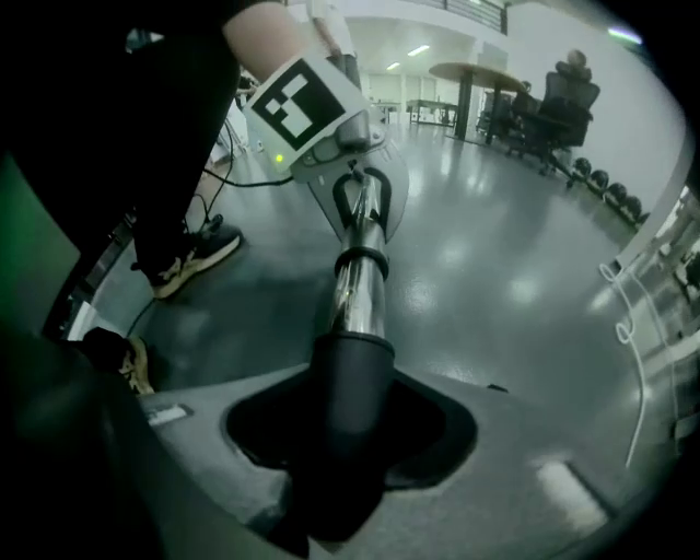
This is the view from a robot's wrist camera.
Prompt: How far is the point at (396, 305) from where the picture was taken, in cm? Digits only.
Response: 23.3

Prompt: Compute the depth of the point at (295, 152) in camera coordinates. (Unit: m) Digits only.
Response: 0.114

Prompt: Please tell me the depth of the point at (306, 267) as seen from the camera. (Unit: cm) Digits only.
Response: 30.1

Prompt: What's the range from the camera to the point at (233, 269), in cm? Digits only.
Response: 32.9

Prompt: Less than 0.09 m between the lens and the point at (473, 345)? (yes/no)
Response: No.

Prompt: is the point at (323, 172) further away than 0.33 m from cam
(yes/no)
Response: No.

